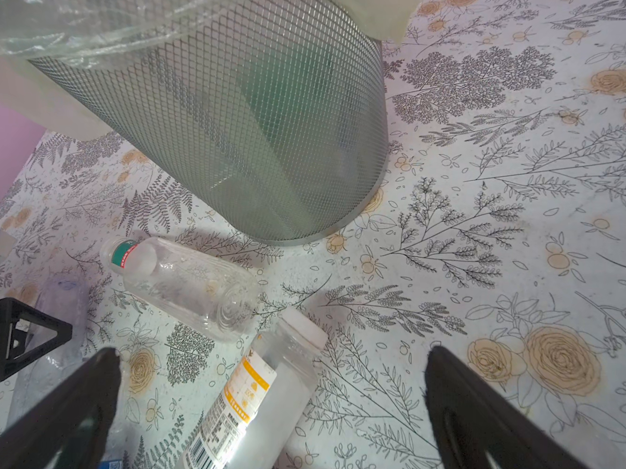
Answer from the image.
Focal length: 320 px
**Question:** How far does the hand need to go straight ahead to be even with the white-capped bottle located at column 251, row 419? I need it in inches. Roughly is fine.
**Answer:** 3

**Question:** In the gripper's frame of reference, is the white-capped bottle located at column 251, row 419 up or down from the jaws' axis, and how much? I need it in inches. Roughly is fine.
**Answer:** down 6

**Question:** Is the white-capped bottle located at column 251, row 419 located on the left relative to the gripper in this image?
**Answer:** yep

